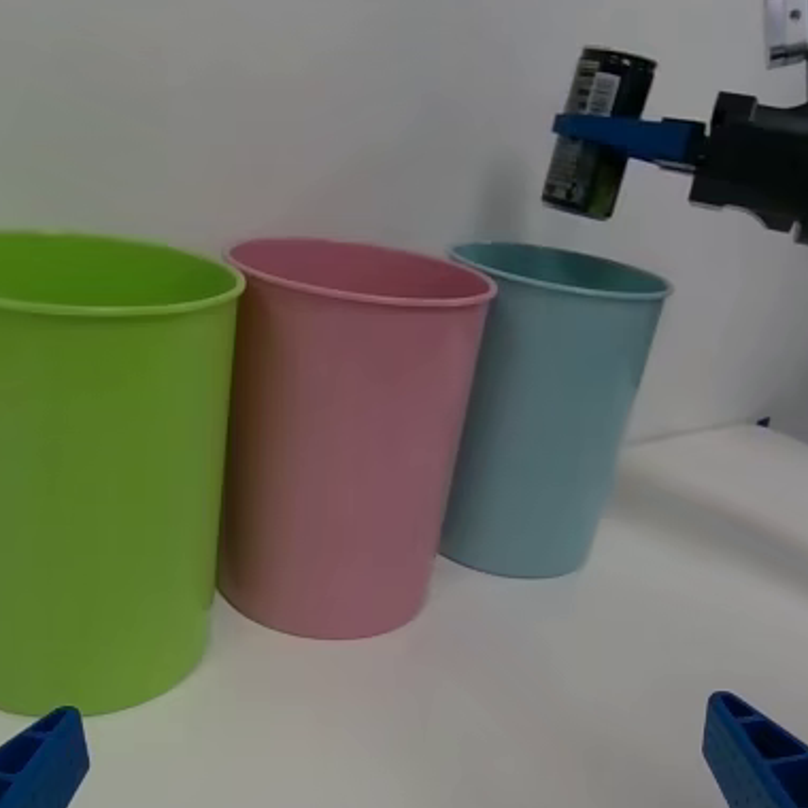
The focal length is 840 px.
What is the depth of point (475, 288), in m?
0.518
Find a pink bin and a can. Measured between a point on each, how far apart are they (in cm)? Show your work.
Pink bin: pixel (347, 396), depth ≈ 44.7 cm
Can: pixel (575, 175), depth ≈ 52.2 cm
Offset in the image plane ≈ 20.1 cm
Depth offset = 52.2 − 44.7 = 7.5 cm
Total distance = √(offset in the image plane² + depth offset²) = √(20.1² + 7.5²) = 21.5 cm
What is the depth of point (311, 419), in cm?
45.4
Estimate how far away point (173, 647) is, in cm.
44.4
